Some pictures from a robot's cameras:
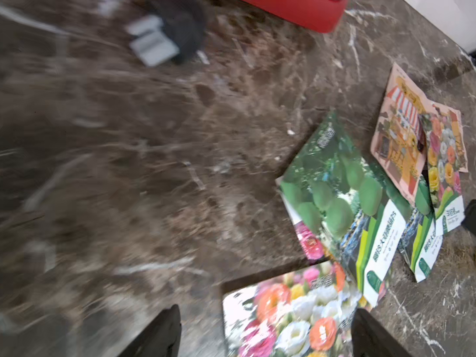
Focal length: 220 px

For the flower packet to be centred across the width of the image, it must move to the left.
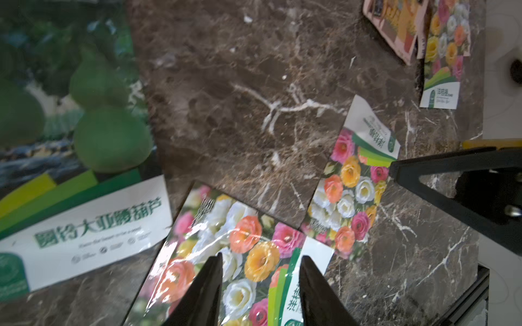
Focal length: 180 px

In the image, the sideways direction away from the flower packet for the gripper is left.
